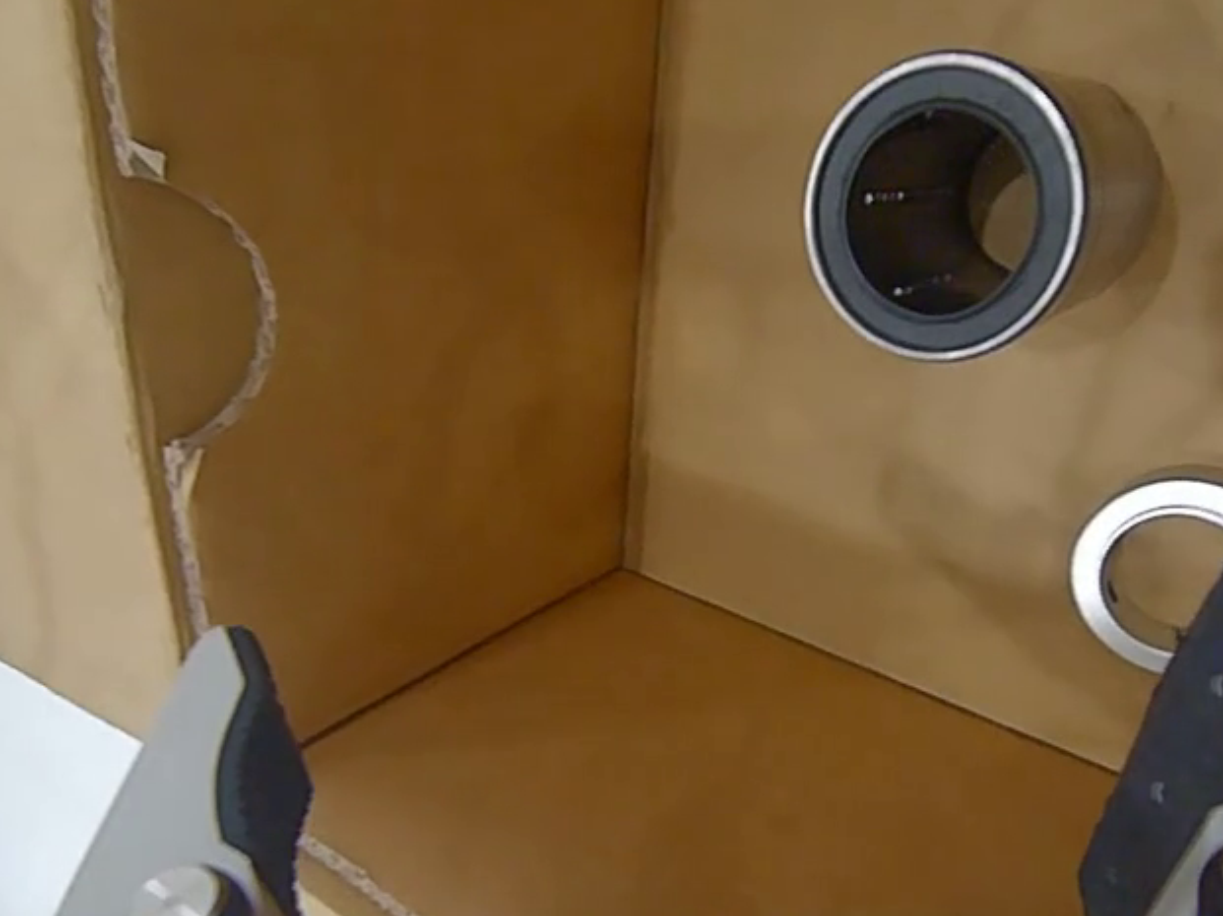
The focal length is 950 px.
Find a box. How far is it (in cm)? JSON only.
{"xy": [321, 36], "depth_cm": 17.8}
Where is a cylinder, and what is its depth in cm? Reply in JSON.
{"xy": [977, 194], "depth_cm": 21.6}
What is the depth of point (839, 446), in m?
0.271
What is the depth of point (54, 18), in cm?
14.8
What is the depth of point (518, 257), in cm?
24.1
